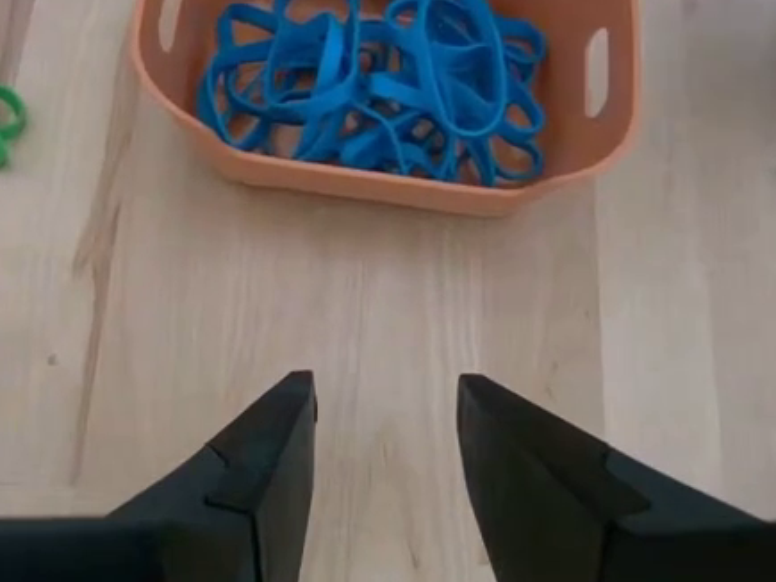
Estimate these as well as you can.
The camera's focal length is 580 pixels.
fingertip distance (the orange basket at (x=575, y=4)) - 183 mm.
